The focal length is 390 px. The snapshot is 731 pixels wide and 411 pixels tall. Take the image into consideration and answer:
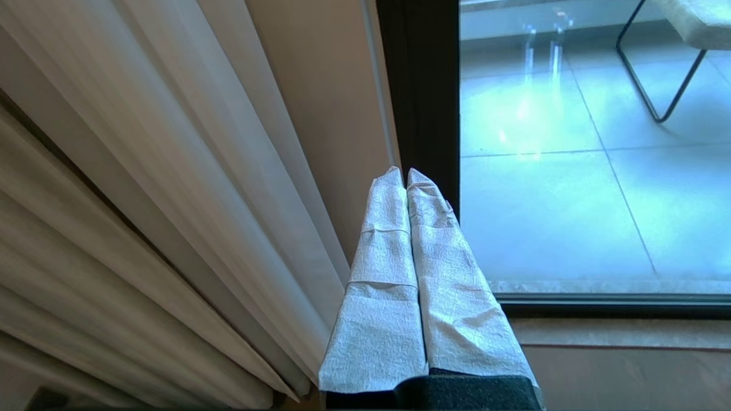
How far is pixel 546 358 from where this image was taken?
1065 mm

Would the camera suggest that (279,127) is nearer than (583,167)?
Yes

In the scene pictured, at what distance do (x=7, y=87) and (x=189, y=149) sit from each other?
0.632 ft

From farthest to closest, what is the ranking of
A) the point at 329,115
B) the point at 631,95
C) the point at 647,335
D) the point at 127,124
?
the point at 631,95
the point at 647,335
the point at 329,115
the point at 127,124

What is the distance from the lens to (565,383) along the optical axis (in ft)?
3.345

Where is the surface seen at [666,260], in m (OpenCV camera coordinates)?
(0.894, 0.165, 1.140)

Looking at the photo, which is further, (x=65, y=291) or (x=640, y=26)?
(x=640, y=26)

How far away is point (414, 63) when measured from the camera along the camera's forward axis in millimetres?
556

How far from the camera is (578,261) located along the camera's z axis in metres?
1.215

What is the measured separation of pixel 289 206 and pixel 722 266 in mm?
1263

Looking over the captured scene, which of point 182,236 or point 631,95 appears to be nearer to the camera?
point 182,236

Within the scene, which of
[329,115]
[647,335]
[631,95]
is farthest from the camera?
[631,95]

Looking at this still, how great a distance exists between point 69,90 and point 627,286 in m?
1.338

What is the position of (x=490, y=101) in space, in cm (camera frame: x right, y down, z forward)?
(53.3, -44.2, 167.4)

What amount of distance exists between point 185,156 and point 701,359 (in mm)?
1278

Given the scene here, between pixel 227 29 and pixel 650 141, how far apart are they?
1521 mm

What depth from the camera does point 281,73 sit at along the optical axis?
0.495m

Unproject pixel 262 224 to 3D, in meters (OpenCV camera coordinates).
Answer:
(-0.141, 0.027, 0.536)

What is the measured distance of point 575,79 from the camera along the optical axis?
1.633m

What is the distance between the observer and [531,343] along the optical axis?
1097 millimetres

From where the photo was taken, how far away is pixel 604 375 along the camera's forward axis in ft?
3.315

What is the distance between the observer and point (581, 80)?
5.332ft

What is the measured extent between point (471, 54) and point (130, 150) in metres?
1.741
